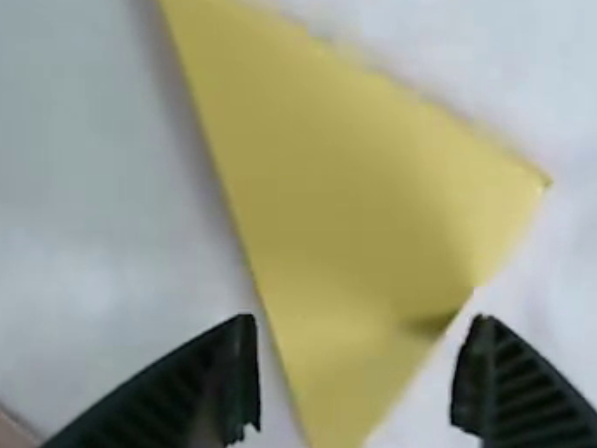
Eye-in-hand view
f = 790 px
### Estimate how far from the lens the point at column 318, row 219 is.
About 13.2 centimetres.

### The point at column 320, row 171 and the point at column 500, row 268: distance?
Roughly 3.6 centimetres.

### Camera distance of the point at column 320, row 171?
12.9 centimetres.

